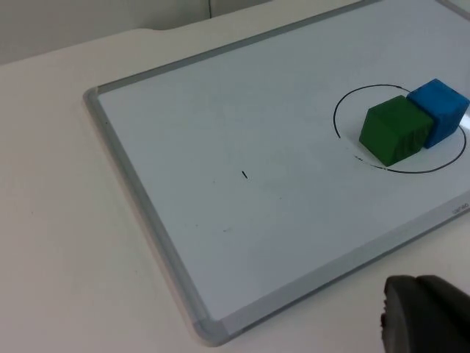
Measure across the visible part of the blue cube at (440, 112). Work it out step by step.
True size ≈ 6.4 cm
Edge pixels: (424, 84), (452, 132)
Size in pixels = √((452 − 424)² + (132 − 84)²) = 56 px
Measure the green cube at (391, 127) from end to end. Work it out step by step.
True size ≈ 7.4 cm
Edge pixels: (372, 108), (417, 151)
Size in pixels = √((417 − 372)² + (151 − 108)²) = 62 px
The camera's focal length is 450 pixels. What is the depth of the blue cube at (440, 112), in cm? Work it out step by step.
Distance = focal length × true size ÷ size in pixels = 450 × 6.4 ÷ 56 = 51.4 cm
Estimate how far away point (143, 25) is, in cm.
73.6
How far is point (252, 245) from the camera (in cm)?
44.8
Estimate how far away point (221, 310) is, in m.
0.41
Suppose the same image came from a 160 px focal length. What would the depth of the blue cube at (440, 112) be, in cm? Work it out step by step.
Distance = focal length × true size ÷ size in pixels = 160 × 6.4 ÷ 56 = 18.3 cm
